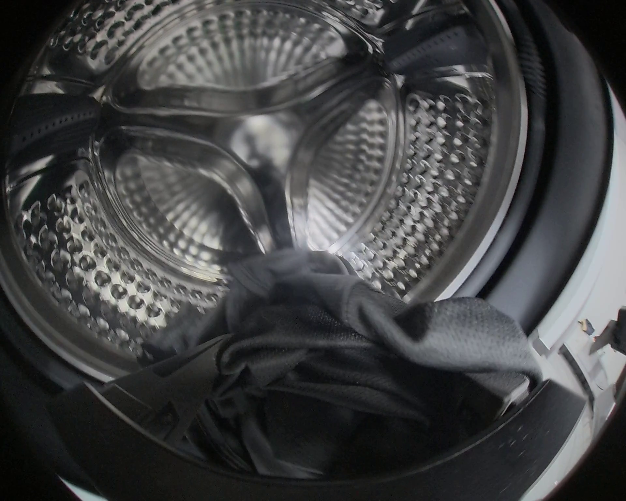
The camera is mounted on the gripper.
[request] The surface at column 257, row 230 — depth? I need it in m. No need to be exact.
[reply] 0.24
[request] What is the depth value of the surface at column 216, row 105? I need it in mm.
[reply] 143
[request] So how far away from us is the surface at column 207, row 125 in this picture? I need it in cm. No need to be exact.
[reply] 15
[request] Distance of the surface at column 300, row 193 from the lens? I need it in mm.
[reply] 231
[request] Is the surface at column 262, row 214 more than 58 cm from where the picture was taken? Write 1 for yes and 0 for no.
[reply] 0
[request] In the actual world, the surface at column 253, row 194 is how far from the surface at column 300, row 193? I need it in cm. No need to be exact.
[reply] 7
